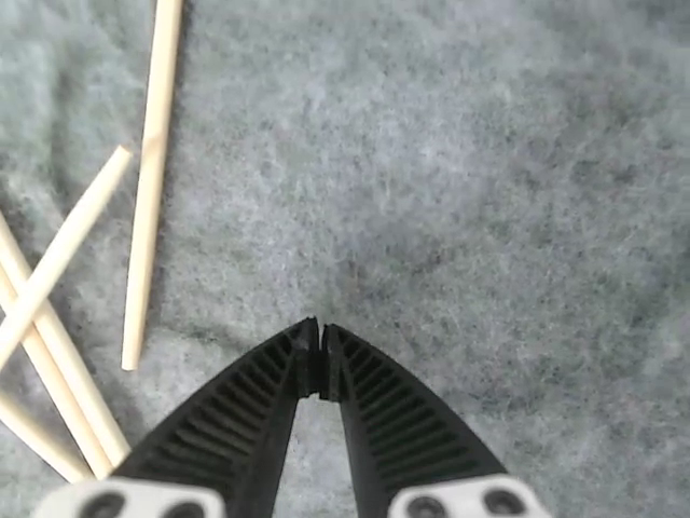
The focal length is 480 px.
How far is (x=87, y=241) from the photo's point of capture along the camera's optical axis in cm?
13.2

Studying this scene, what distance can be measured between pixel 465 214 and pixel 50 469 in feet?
0.448

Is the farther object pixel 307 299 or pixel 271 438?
pixel 307 299

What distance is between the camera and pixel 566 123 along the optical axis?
0.391 ft

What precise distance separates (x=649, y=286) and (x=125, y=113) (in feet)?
0.461

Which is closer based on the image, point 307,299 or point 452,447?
point 452,447

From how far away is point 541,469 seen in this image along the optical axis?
4.98 inches

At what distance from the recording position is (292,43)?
0.123 metres

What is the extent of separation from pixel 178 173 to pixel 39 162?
0.038 metres

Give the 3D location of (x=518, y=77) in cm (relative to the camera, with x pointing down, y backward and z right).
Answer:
(-4.5, -11.9, 3.9)

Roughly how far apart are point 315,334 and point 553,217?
0.066 metres

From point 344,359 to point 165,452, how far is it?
0.041 metres

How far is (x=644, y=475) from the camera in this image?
4.89 inches

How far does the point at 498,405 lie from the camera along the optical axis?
0.126 metres

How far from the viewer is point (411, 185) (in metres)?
0.124

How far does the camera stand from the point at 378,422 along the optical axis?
9.3cm

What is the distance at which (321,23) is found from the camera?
4.79 inches

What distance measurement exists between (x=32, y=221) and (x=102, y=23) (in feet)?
0.183

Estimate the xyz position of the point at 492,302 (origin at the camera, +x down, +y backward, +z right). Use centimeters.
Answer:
(1.1, -12.5, 3.5)

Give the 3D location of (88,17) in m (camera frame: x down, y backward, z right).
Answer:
(-0.063, -0.127, -0.070)

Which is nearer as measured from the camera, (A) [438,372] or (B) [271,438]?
(B) [271,438]
